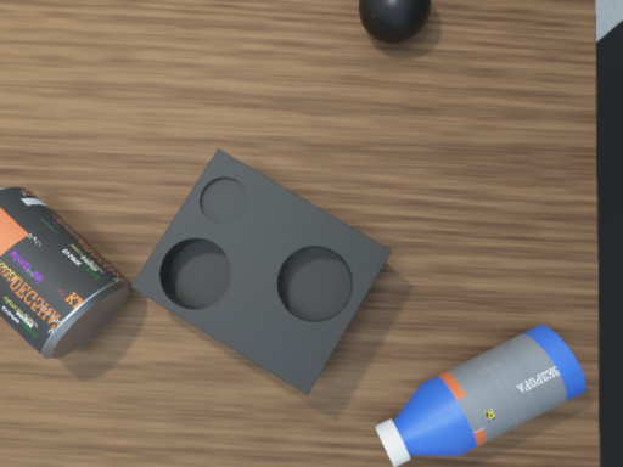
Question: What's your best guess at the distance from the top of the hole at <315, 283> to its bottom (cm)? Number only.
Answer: 2

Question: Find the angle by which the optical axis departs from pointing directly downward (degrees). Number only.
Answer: 6

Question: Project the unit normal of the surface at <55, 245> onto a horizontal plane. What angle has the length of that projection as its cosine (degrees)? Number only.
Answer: 39

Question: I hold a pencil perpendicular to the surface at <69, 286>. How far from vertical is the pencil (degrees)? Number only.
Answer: 29

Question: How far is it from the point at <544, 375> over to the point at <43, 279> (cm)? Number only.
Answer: 34

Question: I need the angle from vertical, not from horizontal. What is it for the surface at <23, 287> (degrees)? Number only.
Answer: 88

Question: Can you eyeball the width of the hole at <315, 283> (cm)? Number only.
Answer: 5

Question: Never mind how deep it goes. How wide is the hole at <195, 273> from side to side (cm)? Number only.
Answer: 5

